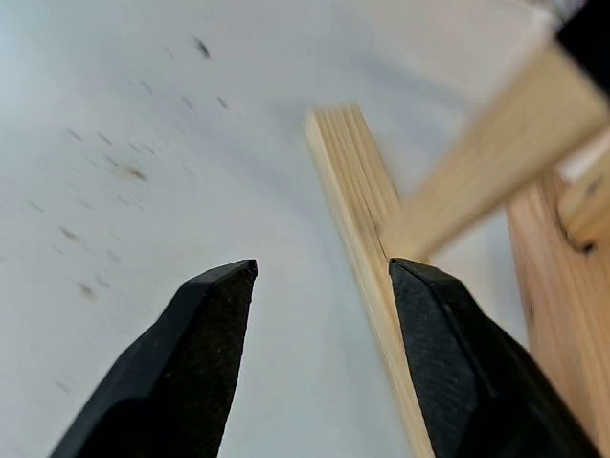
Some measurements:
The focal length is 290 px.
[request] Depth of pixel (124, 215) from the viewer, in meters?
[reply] 0.143 meters
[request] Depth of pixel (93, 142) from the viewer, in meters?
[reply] 0.159 meters
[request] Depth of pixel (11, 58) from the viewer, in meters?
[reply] 0.174 meters
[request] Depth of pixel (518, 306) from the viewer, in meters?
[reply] 0.171 meters
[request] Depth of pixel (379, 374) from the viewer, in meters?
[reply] 0.129 meters
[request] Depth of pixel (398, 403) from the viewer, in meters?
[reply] 0.123 meters
